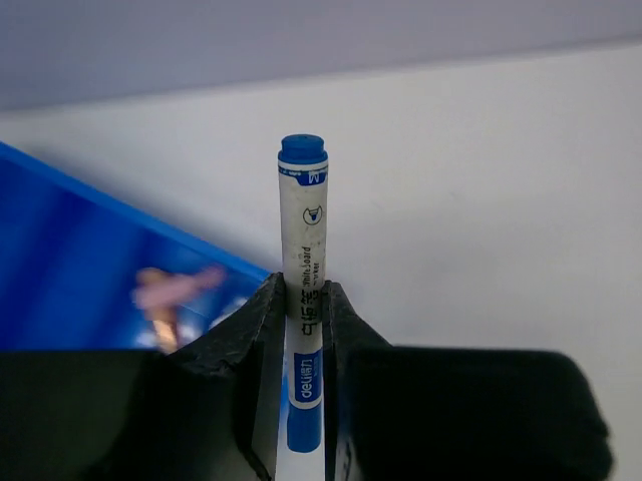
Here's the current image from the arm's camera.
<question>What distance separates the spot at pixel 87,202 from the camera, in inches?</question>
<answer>15.3</answer>
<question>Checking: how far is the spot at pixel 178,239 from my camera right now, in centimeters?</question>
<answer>31.5</answer>
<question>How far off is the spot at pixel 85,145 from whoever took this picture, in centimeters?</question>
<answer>41.3</answer>
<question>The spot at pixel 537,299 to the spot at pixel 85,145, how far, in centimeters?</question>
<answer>49.7</answer>
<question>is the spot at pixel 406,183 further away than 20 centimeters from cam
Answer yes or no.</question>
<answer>Yes</answer>
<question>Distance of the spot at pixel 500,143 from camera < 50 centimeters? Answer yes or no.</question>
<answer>Yes</answer>
